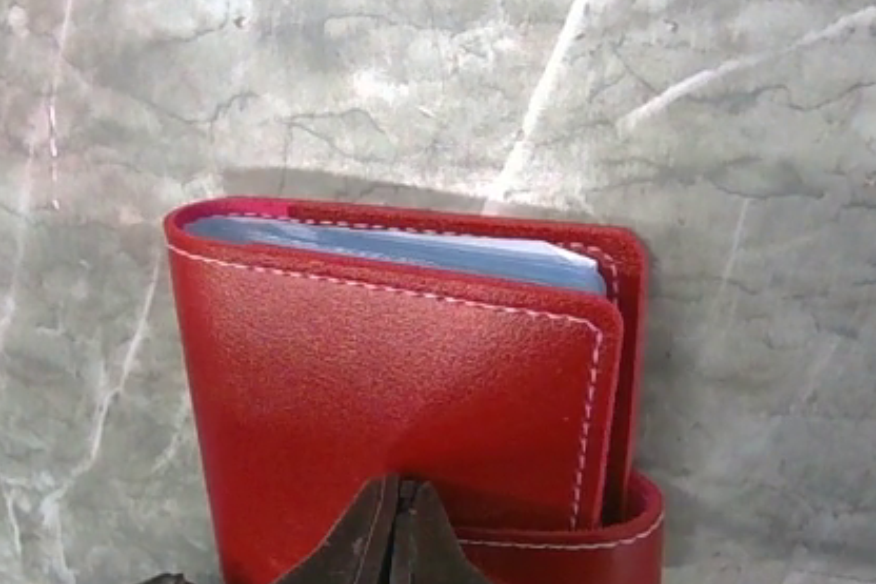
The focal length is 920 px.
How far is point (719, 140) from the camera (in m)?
0.123
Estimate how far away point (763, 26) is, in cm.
11.4
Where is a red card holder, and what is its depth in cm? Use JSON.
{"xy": [375, 367], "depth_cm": 13.7}
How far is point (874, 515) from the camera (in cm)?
13.9
